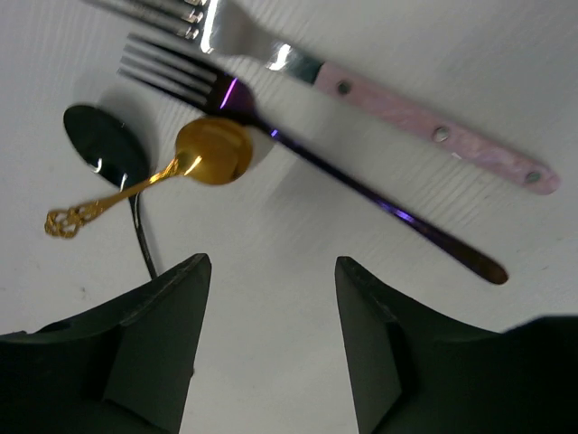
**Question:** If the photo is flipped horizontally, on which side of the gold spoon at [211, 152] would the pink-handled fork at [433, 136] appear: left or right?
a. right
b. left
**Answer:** b

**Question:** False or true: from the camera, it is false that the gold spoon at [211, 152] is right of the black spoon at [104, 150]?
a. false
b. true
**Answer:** a

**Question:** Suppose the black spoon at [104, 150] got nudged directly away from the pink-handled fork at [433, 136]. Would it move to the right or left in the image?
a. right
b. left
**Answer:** b

